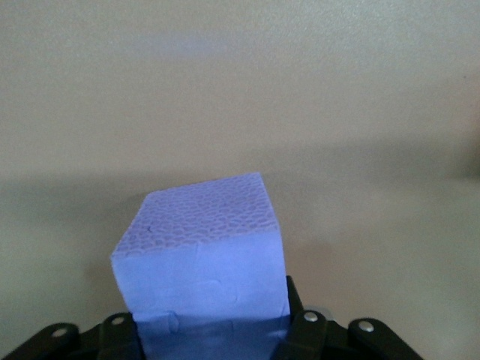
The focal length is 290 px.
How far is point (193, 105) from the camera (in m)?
0.166
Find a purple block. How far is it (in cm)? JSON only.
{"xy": [199, 265], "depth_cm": 10.5}
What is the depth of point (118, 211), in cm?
18.2
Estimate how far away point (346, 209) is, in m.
0.195
